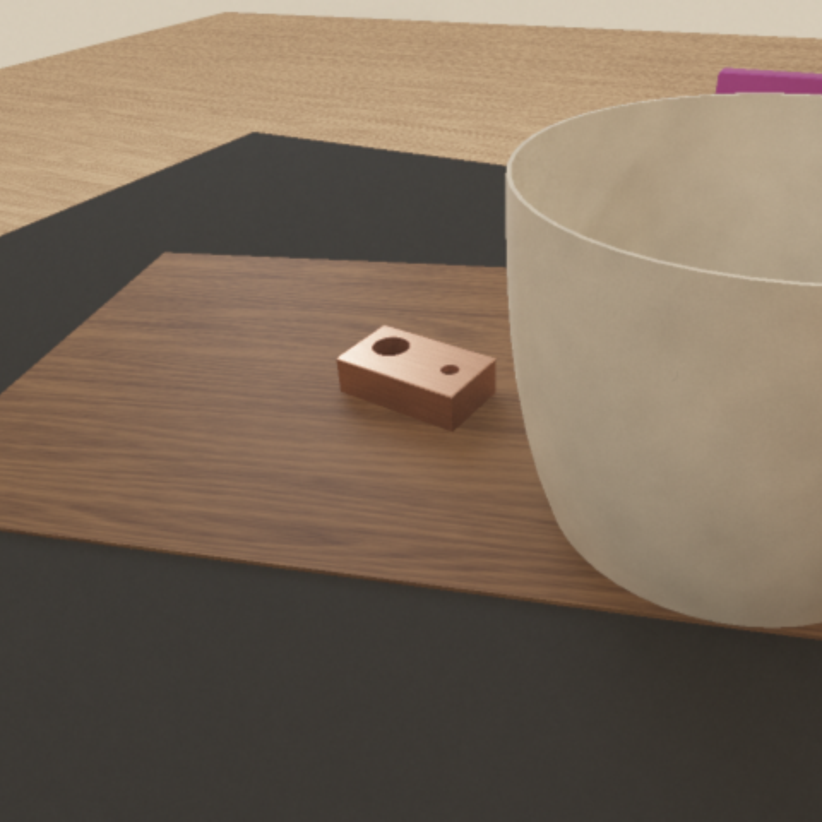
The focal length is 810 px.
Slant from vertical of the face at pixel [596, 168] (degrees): 1°
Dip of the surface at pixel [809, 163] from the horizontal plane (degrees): 89°
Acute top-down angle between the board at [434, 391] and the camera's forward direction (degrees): 52°
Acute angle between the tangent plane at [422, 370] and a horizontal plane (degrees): 0°
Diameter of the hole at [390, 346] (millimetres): 19mm
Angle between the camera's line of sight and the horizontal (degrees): 34°
